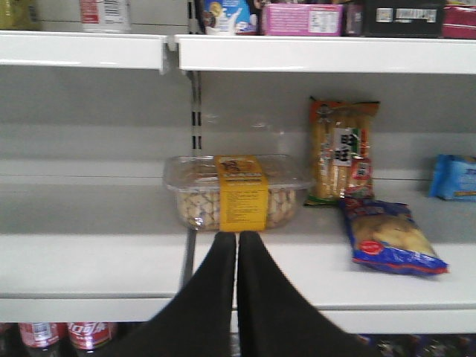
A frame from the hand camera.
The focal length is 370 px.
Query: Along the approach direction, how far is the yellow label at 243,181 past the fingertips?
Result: 396 mm
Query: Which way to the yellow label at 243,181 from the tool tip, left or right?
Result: right
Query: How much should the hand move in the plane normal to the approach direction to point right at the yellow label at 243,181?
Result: right by 13 mm / down by 144 mm
